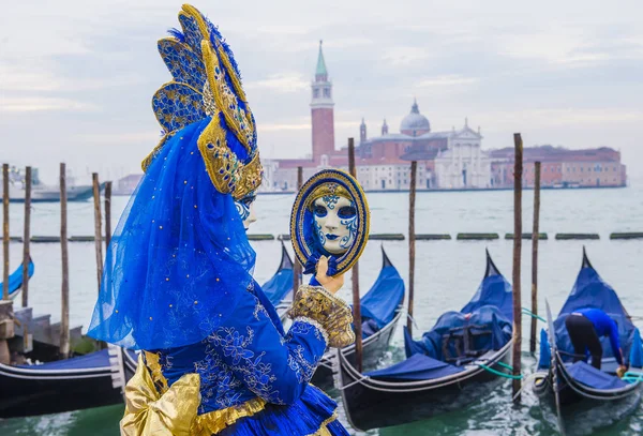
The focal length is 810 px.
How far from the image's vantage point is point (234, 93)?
1.09 meters

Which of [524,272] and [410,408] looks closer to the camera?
[410,408]

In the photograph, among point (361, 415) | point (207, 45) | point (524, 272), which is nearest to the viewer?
point (207, 45)

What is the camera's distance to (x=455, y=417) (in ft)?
16.7

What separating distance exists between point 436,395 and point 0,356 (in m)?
2.68

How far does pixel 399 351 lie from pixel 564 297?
5273mm

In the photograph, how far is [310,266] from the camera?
1288mm

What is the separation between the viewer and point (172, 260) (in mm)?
1067

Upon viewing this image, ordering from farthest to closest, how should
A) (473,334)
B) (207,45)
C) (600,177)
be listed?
(600,177), (473,334), (207,45)

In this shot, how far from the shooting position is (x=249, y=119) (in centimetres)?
111

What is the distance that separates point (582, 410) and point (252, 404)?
3890 millimetres

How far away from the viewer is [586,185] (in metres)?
71.8

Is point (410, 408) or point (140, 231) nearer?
point (140, 231)

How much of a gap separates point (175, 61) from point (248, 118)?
10.9 inches

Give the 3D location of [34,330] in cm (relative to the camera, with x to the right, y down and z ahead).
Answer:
(-204, 80, 577)

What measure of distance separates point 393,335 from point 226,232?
654 cm

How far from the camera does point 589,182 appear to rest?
7181 cm

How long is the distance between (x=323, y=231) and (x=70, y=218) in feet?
158

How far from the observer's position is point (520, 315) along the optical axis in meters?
5.37

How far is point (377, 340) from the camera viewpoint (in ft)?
21.3

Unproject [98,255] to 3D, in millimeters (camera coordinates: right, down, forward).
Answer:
(-1777, 298, 6445)

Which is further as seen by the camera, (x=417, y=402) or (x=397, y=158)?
(x=397, y=158)

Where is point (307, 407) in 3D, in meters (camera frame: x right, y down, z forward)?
(-0.02, 0.29, 1.23)
